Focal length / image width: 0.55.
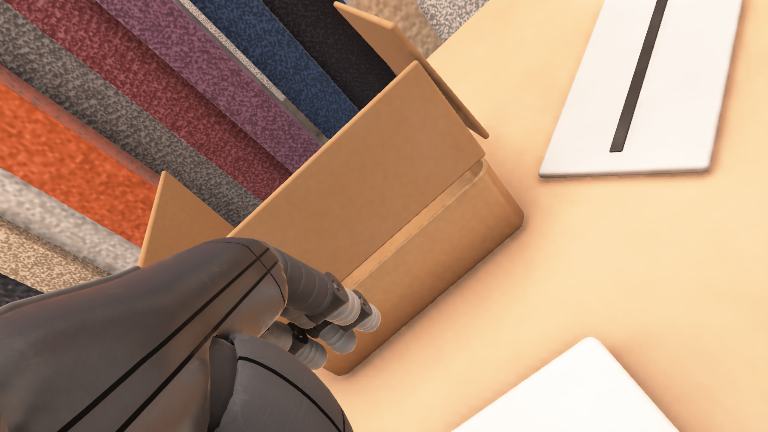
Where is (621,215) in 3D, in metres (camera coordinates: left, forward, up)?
(-0.141, 0.256, 0.000)

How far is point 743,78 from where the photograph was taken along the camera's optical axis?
25.9cm

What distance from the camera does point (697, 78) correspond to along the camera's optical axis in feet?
0.888

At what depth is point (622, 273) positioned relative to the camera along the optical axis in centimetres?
23.5

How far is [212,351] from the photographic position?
72mm

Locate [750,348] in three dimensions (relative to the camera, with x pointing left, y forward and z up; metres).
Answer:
(-0.156, 0.183, -0.056)

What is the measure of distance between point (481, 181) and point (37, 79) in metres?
0.613

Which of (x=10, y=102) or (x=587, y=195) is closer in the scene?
(x=587, y=195)

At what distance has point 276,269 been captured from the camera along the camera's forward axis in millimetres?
108

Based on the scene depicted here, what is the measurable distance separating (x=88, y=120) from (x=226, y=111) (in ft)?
0.627

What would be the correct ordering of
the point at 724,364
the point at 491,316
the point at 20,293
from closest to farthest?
the point at 724,364 → the point at 491,316 → the point at 20,293

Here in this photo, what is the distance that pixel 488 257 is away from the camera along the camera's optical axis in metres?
0.298

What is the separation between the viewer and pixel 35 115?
54.2 centimetres

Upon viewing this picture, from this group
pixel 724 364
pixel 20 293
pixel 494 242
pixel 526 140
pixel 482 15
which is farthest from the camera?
pixel 20 293

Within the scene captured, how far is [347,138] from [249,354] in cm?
16.3

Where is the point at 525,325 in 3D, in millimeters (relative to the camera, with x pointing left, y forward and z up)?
(-83, 252, -64)

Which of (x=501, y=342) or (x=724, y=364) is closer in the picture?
(x=724, y=364)

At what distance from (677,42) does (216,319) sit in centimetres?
35.0

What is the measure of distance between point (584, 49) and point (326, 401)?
1.253 feet

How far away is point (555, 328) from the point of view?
240 millimetres

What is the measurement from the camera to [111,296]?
2.56 inches

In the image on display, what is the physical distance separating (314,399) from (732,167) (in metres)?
0.260

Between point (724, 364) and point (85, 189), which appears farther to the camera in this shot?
point (85, 189)
